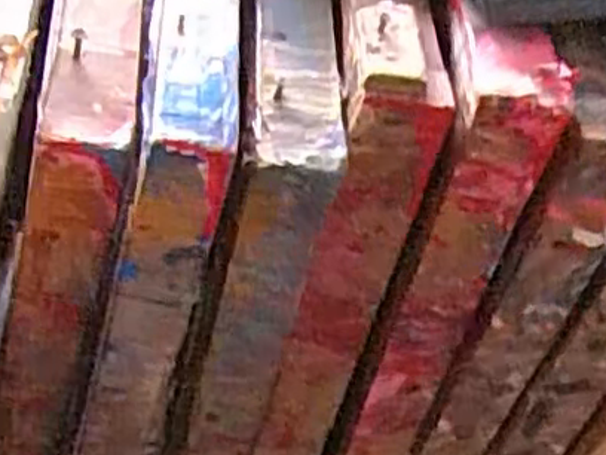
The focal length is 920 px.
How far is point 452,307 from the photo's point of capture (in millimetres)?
444

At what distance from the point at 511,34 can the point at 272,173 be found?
0.398 ft

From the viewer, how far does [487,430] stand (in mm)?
499

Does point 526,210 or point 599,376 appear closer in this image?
point 526,210

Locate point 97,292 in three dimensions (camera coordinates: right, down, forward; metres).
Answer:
(-0.089, 0.027, 0.411)

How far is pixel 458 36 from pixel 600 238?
0.355 feet

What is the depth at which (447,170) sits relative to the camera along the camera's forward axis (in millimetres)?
385

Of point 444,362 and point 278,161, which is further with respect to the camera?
point 444,362

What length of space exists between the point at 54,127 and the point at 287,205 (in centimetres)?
9.7

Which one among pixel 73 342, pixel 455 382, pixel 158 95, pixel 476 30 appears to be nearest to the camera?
pixel 158 95

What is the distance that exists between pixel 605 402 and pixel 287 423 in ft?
0.544

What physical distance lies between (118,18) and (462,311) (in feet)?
0.695

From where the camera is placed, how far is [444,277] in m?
0.431

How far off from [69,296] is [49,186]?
0.064 meters

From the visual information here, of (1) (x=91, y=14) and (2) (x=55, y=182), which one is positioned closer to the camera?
(2) (x=55, y=182)

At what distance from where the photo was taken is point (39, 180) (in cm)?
36.9

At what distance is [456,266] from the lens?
425mm

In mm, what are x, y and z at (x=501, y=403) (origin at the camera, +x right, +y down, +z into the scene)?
(102, 89, 482)

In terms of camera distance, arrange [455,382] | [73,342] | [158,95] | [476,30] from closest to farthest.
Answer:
[158,95]
[476,30]
[73,342]
[455,382]

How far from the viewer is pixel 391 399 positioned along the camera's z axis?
49.4cm

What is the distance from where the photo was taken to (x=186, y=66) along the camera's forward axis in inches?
14.22

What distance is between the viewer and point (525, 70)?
36.6cm

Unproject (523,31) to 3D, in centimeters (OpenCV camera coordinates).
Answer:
(9.5, -8.3, 38.3)
